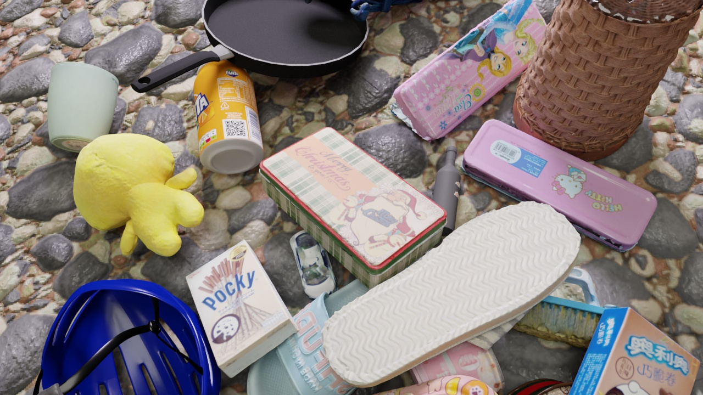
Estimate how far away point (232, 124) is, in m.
0.617
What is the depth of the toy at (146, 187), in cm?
61.7
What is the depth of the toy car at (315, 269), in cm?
58.3
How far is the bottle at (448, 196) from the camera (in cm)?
60.3
